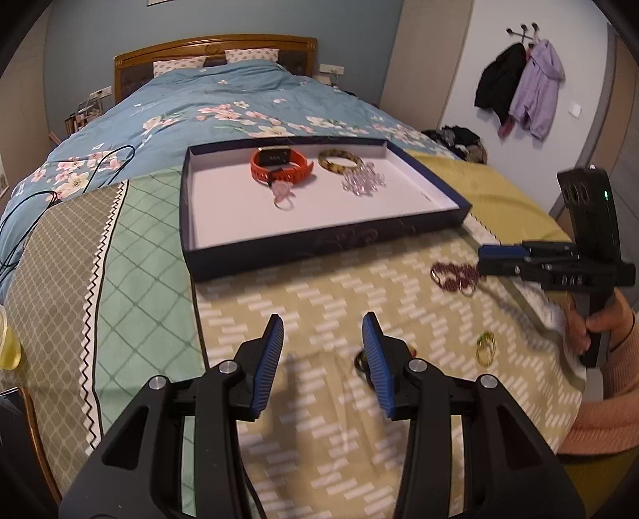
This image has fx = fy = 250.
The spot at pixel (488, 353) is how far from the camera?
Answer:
~15.3 centimetres
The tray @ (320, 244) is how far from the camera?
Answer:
~18.5 centimetres
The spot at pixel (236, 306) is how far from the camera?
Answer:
~15.3 centimetres
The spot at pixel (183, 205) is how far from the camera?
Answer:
~17.2 centimetres
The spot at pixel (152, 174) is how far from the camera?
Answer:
~24.4 centimetres
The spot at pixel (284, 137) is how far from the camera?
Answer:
~29.5 centimetres
